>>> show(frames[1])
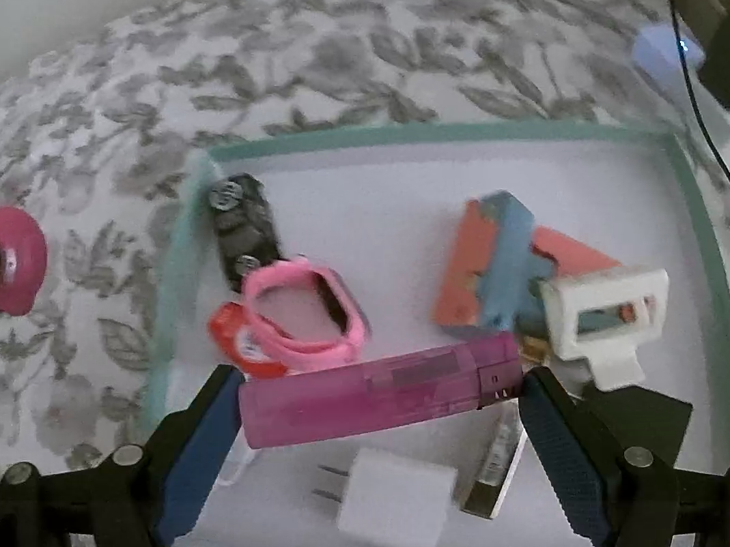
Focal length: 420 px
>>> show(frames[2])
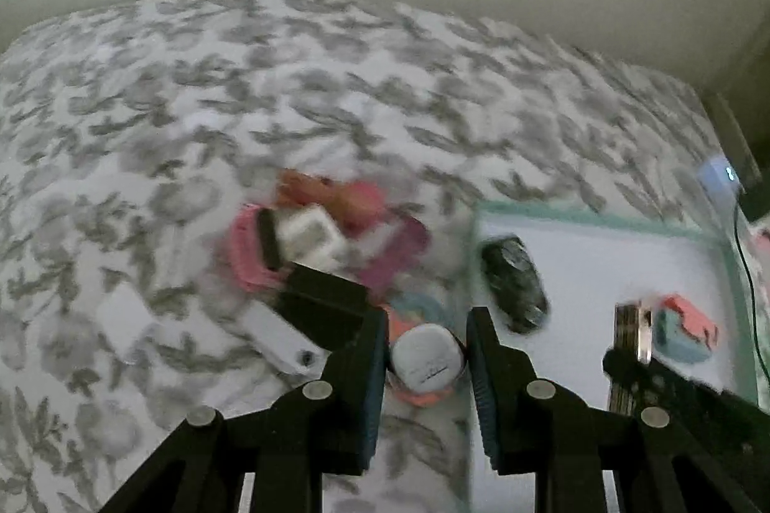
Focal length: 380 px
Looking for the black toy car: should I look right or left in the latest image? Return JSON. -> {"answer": "right"}
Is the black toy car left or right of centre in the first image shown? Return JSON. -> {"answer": "left"}
